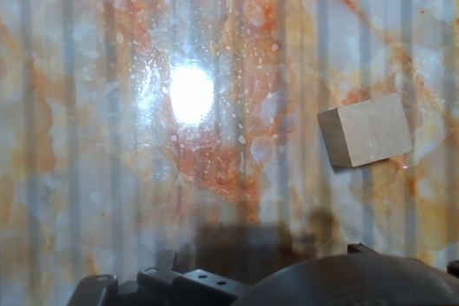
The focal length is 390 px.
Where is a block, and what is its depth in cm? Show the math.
Position in the image: (364, 126)
Edges: (358, 103), (373, 161)
Apparent size = sqrt((373 - 358)^2 + (161 - 103)^2) = 60 px
Real size ≈ 5.6 cm
Depth = focal length * real size / apparent size = 390 * 5.6 / 60 = 36.4 cm
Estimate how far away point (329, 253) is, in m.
0.430
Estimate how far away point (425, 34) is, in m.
0.425
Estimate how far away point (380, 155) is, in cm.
36.8
